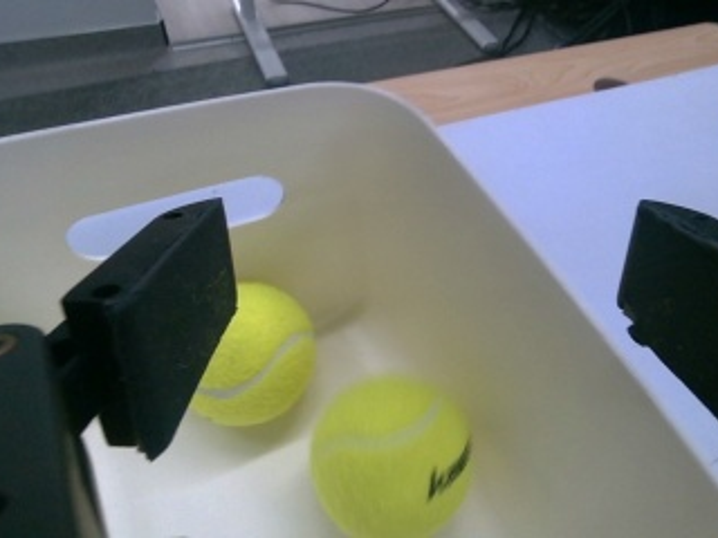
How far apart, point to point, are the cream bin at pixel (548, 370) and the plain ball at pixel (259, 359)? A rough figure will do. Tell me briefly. 0.12m
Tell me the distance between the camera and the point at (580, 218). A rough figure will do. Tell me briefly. 0.35m, roughly.
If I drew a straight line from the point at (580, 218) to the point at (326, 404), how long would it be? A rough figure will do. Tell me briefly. Around 0.23m.
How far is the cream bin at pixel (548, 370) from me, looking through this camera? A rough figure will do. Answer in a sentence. Its depth is about 0.15m.
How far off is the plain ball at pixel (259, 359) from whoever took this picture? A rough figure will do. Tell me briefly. Maybe 0.21m.
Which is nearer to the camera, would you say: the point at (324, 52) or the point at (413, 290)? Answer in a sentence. The point at (413, 290) is nearer the lens.
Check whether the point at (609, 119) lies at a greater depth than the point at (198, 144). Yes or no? yes
